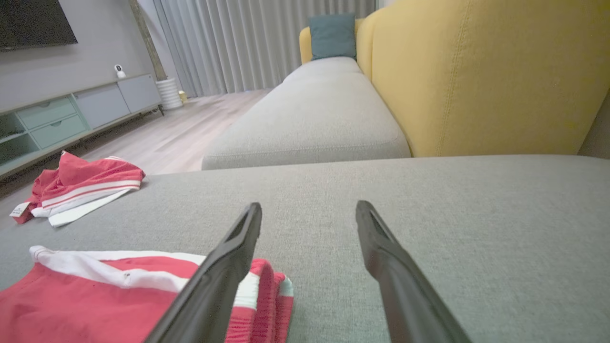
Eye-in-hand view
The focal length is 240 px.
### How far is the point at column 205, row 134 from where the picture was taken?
196.4 centimeters

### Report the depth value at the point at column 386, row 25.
92.4 centimeters

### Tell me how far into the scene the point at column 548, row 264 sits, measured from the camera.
18.4 centimeters

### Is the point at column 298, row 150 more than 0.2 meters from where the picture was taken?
yep

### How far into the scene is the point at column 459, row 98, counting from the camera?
42.8 centimeters

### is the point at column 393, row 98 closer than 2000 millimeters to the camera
yep

